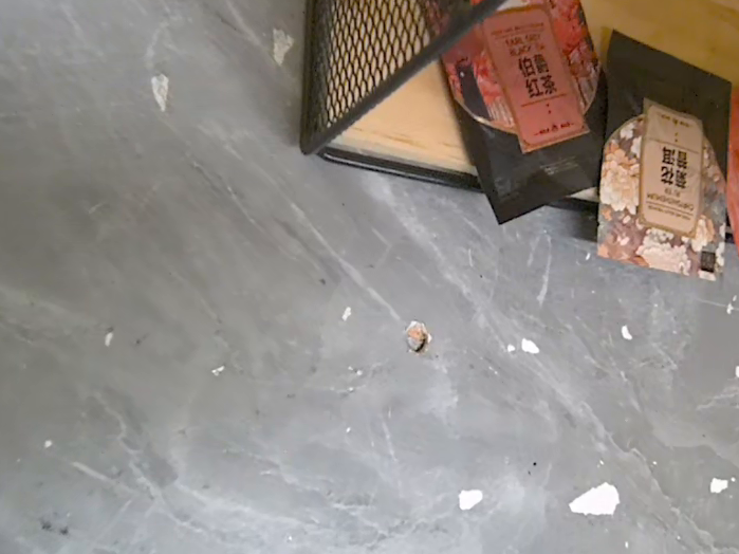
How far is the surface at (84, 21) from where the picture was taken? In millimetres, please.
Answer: About 215 mm from the camera.
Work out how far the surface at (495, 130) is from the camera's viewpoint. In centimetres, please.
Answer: It's about 25.4 cm away.
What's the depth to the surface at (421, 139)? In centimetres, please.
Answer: Roughly 24.6 cm from the viewpoint.
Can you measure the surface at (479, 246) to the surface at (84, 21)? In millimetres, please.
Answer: ~148 mm
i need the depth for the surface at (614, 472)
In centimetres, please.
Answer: Looks like 28.7 cm.
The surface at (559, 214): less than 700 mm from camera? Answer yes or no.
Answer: yes
